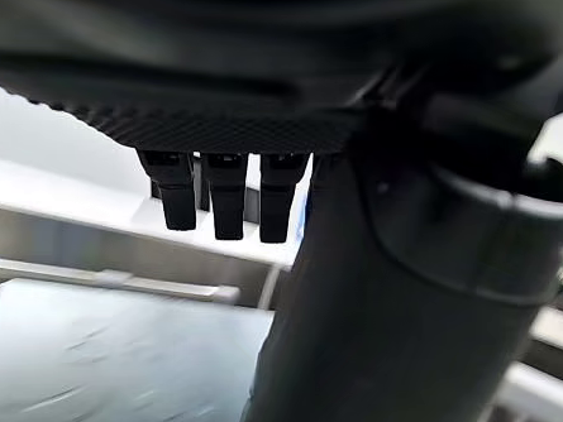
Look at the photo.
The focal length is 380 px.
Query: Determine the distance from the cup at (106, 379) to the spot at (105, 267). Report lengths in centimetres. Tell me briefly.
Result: Straight-line distance, the cup at (106, 379) to the spot at (105, 267): 23.3 cm.
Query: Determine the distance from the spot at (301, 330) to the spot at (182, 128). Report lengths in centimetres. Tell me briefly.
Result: Straight-line distance, the spot at (301, 330) to the spot at (182, 128): 4.3 cm.
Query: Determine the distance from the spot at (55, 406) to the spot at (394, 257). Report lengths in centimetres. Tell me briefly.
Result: Straight-line distance, the spot at (55, 406) to the spot at (394, 257): 11.3 cm.
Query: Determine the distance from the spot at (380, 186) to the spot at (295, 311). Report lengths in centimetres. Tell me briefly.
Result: Straight-line distance, the spot at (380, 186) to the spot at (295, 311): 2.5 cm.
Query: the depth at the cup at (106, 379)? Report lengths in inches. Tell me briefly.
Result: The cup at (106, 379) has a depth from the camera of 4.4 in.
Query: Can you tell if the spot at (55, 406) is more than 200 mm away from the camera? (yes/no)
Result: No.
